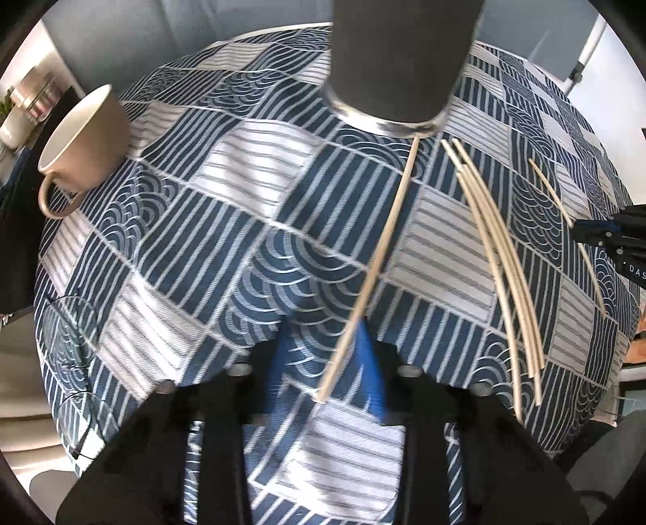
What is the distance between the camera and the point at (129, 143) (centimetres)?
Roughly 16.9 centimetres

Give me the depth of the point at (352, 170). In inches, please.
Roughly 6.3 inches

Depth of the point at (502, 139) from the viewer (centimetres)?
Roughly 18.0 centimetres

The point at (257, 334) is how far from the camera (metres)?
Roughly 0.127 metres

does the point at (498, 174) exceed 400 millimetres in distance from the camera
Nope

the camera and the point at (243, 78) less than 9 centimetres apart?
Nope

